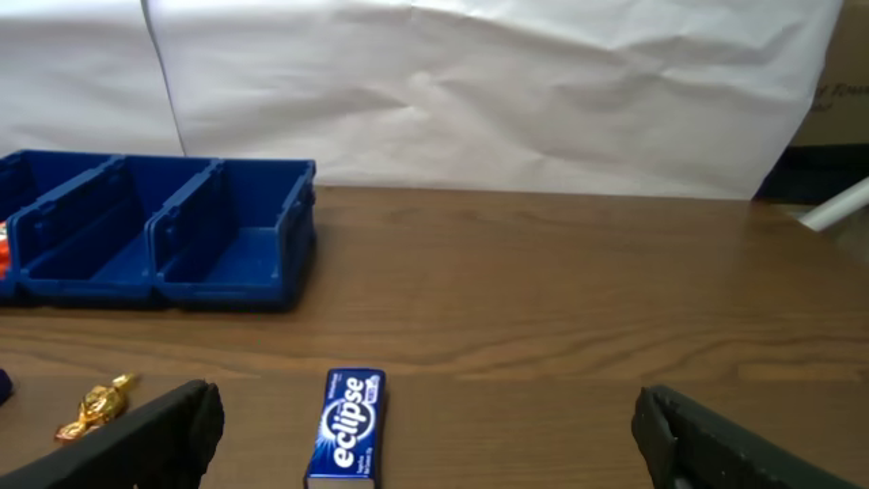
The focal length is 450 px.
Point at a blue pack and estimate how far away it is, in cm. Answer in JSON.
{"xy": [345, 459], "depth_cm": 23.7}
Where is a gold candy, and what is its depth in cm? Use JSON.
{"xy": [101, 406], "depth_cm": 27.1}
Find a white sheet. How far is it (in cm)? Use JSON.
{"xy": [83, 86], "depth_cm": 52.7}
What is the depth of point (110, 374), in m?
0.309
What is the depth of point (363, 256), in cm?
46.1
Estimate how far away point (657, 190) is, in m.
0.633
